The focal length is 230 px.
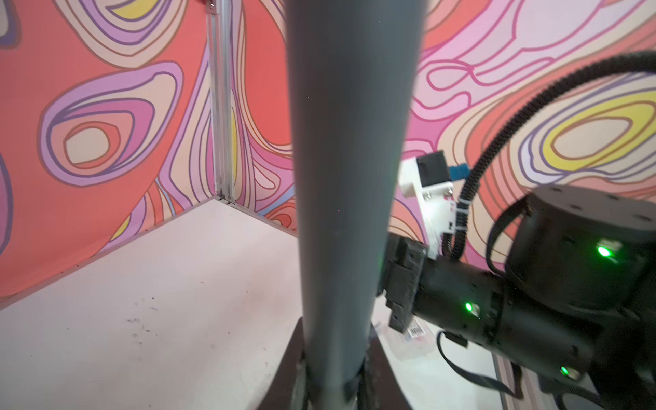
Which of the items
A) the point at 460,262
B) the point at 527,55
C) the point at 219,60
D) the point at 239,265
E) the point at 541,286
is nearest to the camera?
the point at 541,286

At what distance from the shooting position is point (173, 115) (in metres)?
0.497

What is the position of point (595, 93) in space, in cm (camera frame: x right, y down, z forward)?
(37.6, -14.3, 32.3)

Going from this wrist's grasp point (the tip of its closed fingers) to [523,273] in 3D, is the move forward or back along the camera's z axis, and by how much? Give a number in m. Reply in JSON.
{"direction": "forward", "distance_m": 0.061}

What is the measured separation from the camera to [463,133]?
40.3cm

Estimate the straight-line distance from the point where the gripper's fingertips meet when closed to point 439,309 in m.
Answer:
0.123

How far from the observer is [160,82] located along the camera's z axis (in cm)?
45.4

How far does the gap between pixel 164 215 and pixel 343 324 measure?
0.634m

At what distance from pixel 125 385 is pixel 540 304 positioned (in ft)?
1.458

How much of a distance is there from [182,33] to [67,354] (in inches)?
20.93

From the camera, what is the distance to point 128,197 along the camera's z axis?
1.536 ft

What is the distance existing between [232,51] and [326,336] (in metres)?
0.634

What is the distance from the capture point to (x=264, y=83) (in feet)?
1.737

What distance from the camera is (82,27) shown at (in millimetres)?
338

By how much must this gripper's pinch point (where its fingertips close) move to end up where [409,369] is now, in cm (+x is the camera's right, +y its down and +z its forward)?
(12.7, 19.8, 26.8)

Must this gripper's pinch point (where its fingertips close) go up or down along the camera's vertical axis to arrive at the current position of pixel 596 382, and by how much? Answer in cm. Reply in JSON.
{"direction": "down", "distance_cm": 5.7}

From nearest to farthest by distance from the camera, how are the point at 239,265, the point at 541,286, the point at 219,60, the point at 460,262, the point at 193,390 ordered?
the point at 541,286
the point at 460,262
the point at 193,390
the point at 239,265
the point at 219,60

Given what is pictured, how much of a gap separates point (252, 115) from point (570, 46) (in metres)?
0.587

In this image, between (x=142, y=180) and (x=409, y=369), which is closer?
(x=409, y=369)

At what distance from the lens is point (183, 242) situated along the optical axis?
19.31 inches

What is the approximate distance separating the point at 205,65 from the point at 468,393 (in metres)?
0.775

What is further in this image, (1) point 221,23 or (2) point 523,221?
(1) point 221,23

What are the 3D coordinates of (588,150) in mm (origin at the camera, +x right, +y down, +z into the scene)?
(394, -73, 347)

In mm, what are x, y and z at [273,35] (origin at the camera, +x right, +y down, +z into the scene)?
(-117, -326, 478)

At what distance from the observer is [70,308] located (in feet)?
1.126

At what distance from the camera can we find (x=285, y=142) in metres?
0.566

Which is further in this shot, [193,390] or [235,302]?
[235,302]
